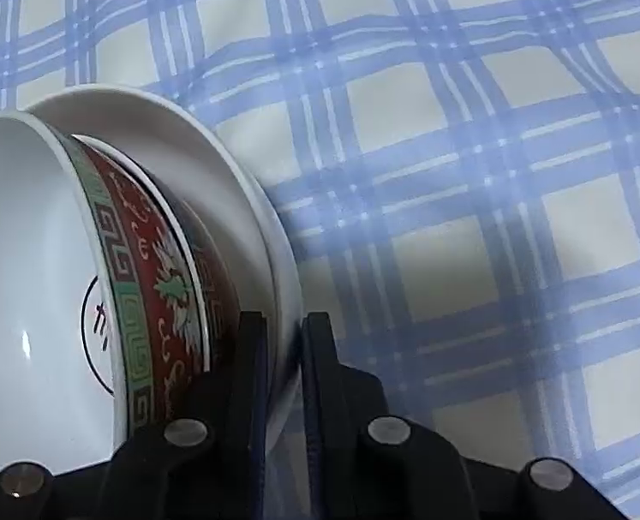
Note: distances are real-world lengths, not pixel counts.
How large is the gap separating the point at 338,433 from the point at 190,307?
0.044 meters

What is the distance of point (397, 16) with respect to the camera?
0.182m

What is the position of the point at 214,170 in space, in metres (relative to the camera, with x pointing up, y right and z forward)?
(0.024, -0.029, 0.142)

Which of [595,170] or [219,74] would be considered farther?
[219,74]

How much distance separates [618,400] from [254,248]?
0.124 meters

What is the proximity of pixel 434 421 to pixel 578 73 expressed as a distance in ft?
0.415

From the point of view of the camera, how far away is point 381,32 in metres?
0.175

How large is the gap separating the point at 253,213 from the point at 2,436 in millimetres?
116

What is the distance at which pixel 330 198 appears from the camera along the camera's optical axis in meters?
0.168

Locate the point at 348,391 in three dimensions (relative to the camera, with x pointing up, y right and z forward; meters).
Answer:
(-0.025, 0.006, 0.098)

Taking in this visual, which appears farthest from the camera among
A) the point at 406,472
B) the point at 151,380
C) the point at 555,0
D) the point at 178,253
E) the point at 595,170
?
the point at 555,0

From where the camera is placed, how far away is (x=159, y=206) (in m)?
0.121

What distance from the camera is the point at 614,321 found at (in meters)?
0.149

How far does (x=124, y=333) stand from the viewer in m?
0.091

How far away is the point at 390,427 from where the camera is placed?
0.277 feet

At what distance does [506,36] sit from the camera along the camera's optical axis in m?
0.174

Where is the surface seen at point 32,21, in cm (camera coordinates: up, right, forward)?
(11.4, -14.0, 21.2)

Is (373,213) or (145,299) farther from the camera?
(373,213)

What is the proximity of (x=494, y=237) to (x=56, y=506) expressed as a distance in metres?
0.137

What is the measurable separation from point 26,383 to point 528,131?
0.618 feet

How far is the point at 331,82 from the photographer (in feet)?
0.554

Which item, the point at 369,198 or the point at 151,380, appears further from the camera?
the point at 369,198

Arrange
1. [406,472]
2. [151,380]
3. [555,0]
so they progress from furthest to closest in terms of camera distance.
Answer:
[555,0] → [151,380] → [406,472]
